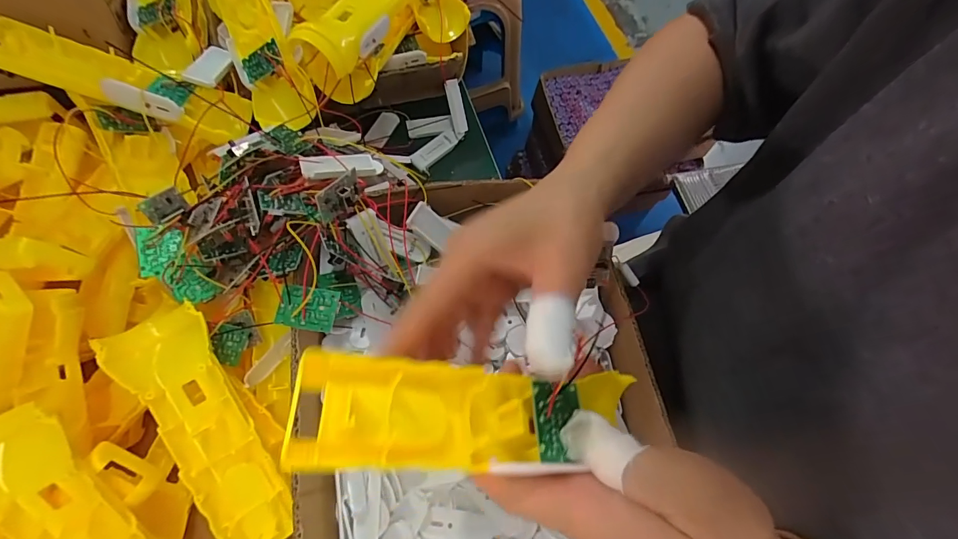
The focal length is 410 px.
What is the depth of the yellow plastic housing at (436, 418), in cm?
18.8
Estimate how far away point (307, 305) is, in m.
0.258
